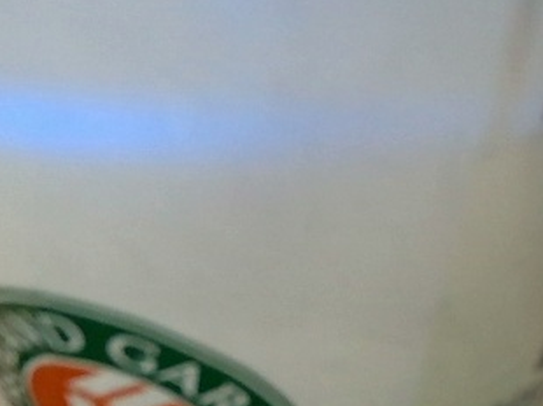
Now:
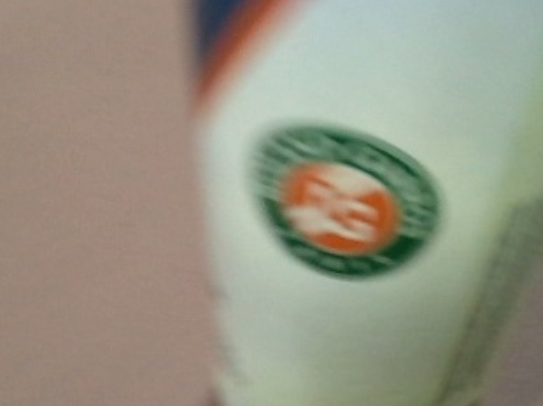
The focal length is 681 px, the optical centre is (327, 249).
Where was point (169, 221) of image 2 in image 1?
hidden
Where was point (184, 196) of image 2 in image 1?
hidden
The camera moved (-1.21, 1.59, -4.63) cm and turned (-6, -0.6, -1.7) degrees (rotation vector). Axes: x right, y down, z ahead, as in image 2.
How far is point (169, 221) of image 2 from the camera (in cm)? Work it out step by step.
Same point in image 1: hidden, so can't triangulate
Depth by eye: about 25.4 cm
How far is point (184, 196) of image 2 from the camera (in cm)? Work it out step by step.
Same point in image 1: hidden, so can't triangulate
Depth by eye: about 26.3 cm
